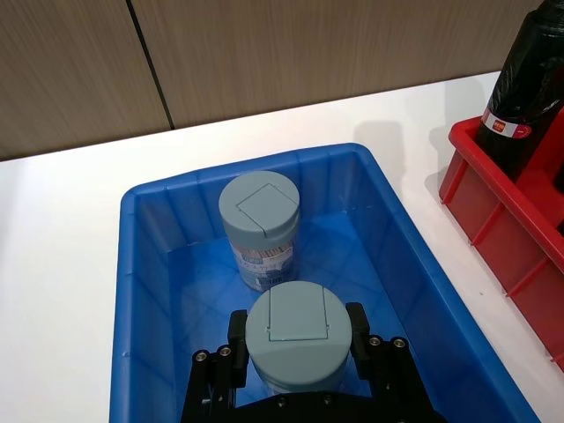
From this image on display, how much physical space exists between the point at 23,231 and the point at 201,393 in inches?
10.16

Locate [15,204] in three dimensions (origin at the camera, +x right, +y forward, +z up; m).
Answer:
(-0.250, 0.320, 0.002)

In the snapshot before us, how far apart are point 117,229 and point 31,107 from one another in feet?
0.514

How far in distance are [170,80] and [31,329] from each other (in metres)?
0.248

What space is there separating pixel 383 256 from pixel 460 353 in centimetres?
8.1

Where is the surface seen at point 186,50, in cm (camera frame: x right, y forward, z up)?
(-9.4, 33.4, 15.1)

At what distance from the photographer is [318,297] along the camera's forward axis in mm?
169

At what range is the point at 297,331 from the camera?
0.160 meters

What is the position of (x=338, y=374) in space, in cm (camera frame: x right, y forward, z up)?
(2.5, 15.5, -7.5)

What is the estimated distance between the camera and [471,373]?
164 mm

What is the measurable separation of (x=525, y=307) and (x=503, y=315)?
1.5cm

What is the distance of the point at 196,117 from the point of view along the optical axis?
39.0 centimetres

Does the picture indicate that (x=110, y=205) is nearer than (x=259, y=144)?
Yes

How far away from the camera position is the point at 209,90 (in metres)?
0.370

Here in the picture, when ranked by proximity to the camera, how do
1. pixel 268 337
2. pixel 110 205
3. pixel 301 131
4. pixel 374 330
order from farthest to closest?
pixel 301 131, pixel 110 205, pixel 374 330, pixel 268 337

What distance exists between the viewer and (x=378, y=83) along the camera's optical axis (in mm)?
423

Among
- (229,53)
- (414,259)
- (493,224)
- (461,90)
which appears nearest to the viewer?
(414,259)

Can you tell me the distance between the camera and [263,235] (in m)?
0.191

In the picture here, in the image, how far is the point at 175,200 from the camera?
0.787 feet

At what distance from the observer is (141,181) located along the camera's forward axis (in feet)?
1.104

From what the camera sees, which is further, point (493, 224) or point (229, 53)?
point (229, 53)

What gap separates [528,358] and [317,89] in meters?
0.321

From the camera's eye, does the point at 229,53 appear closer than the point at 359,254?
No
